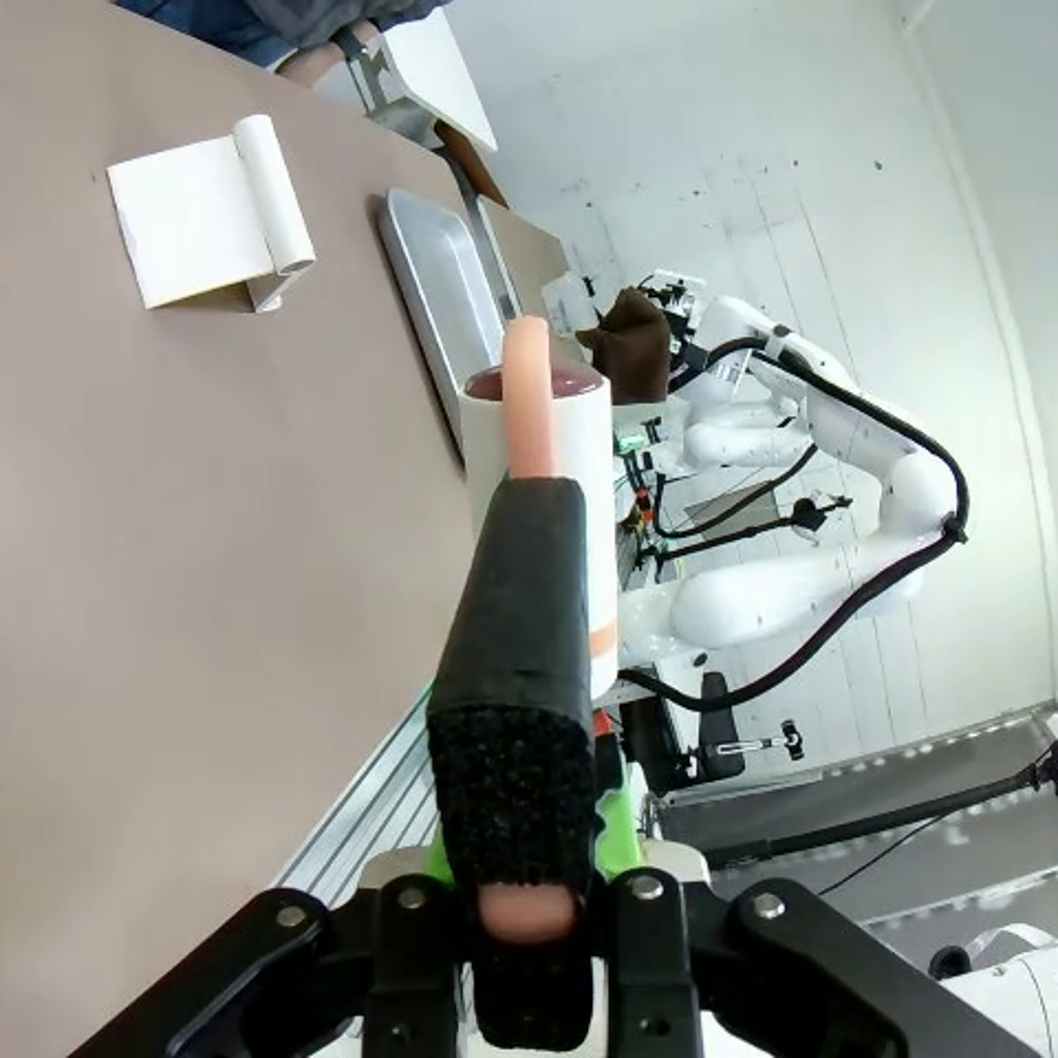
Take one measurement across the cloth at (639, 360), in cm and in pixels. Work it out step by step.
Real span ≈ 13.1 cm
Opposite edges: (611, 310), (662, 400)
Span in the image = √((662 - 611)² + (400 - 310)²) = 103 px
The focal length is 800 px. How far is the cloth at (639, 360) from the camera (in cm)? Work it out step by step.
Distance = focal length · real span / span in the image = 800 · 13.1 / 103 = 101.7 cm
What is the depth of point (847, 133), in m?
3.203
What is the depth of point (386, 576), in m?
0.654
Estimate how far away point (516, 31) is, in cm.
320.3
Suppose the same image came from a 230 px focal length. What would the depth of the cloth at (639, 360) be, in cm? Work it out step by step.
Distance = focal length · real span / span in the image = 230 · 13.1 / 103 = 29.3 cm
